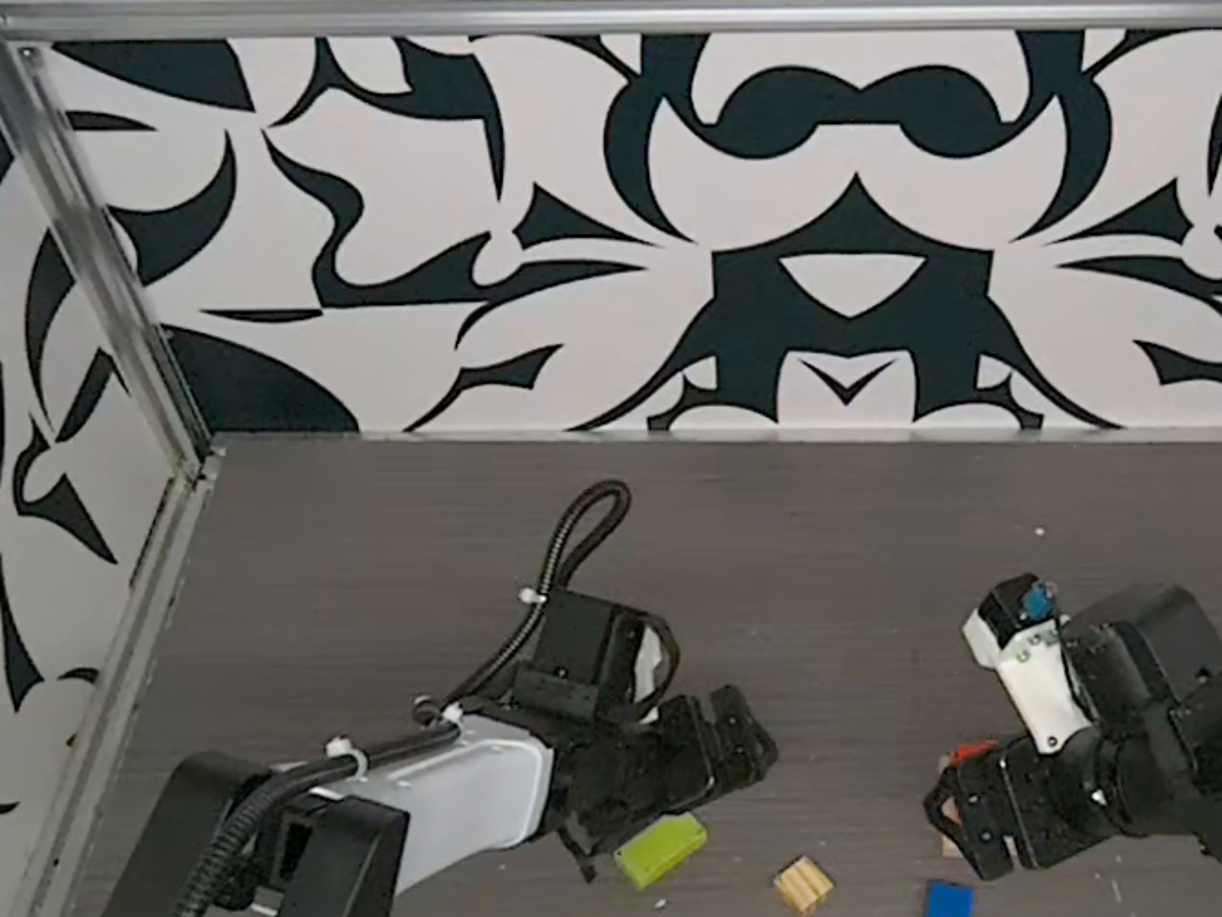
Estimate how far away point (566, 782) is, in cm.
73.4
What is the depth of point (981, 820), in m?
0.733
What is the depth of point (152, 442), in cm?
124.8
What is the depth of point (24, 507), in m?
1.033
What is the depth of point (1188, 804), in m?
0.601
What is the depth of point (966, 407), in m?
1.263
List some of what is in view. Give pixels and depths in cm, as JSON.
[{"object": "dark blue cube block", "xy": [955, 908], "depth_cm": 94.9}, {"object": "aluminium corner frame post", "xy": [143, 324], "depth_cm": 116.7}, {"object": "ribbed natural wood square block", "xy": [802, 883], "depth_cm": 94.9}]
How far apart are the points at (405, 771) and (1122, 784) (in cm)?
33.7
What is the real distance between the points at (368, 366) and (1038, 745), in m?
0.755
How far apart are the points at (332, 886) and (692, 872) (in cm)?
47.2
